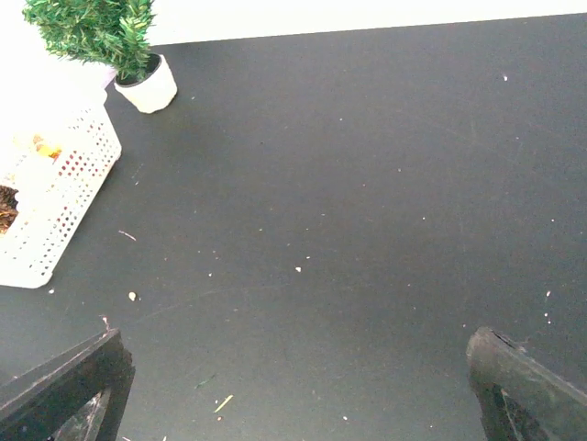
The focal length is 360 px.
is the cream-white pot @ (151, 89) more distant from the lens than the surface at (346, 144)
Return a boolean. true
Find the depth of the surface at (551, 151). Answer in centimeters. 40.8 cm
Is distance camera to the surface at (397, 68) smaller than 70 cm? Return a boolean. true
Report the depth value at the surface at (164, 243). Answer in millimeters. 499 mm
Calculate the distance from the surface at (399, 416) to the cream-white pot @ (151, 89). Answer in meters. 0.632 m
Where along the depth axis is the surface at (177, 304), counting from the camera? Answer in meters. 0.439 m
